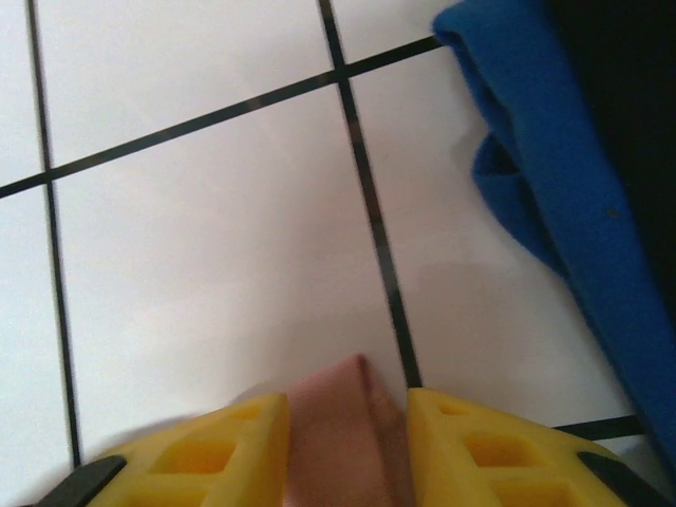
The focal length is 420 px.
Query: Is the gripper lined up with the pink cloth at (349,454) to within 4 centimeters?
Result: Yep.
